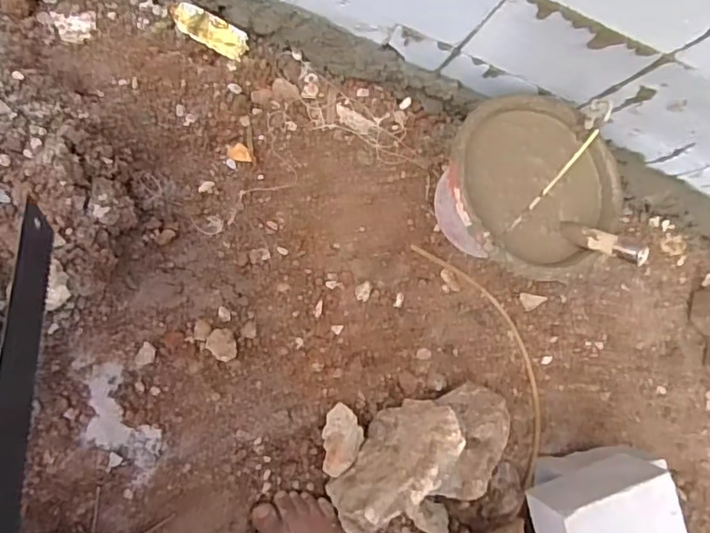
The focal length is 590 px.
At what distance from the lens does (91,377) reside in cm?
71.8

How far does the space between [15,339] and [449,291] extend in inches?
29.42

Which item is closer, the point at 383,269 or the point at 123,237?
the point at 123,237

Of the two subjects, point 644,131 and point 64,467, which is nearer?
point 64,467

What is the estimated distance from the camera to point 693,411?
1.29 meters

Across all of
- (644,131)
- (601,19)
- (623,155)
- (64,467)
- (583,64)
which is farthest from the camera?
(623,155)

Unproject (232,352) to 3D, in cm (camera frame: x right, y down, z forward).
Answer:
(-17.2, 12.0, 82.1)

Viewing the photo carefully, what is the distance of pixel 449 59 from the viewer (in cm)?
102.3

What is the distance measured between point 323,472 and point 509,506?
381mm

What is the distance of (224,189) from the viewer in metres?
0.99

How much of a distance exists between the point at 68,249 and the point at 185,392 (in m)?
0.24

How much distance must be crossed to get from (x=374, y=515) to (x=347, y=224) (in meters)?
0.47

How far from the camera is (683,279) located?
1.31 metres

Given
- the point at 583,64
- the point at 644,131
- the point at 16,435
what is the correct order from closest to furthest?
1. the point at 16,435
2. the point at 583,64
3. the point at 644,131

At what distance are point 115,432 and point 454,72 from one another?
818mm

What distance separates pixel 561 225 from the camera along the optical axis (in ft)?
3.26

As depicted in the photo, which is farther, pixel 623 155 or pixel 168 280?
pixel 623 155

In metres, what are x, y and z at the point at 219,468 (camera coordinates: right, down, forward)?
(-0.181, 0.268, 0.787)

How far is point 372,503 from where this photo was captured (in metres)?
0.78

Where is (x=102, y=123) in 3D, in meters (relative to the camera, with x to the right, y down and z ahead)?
(-0.402, -0.227, 0.907)

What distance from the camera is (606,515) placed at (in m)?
0.95

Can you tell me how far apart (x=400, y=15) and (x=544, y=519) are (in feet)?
2.78

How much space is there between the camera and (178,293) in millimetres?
831
